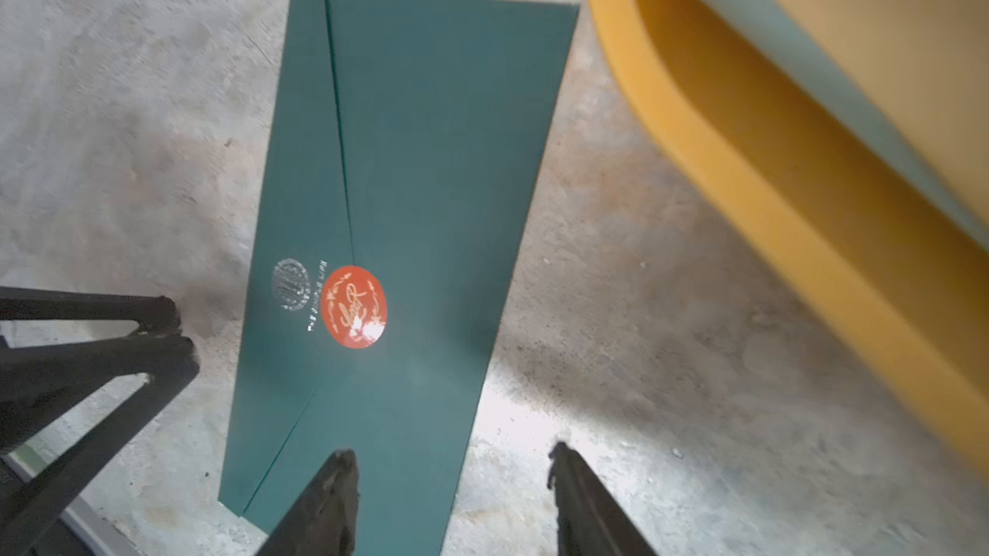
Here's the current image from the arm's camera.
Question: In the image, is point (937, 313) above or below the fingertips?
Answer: Above.

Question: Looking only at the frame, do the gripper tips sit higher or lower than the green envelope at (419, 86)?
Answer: Lower.

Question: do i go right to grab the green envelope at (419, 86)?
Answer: No.

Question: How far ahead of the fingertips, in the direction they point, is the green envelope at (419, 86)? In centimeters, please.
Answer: 8.9

